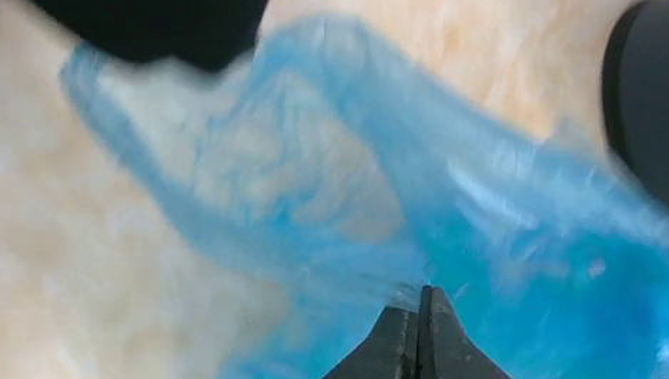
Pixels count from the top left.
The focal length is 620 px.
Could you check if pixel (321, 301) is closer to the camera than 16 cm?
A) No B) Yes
A

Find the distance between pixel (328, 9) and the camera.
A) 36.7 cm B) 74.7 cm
A

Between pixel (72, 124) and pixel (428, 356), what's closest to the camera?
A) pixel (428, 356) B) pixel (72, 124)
A

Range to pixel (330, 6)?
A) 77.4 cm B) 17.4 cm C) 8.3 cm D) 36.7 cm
D

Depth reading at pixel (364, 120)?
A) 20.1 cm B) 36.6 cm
B

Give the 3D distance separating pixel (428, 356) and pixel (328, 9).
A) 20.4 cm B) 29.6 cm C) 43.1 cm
B

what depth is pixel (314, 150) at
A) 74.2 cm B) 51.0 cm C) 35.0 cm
C

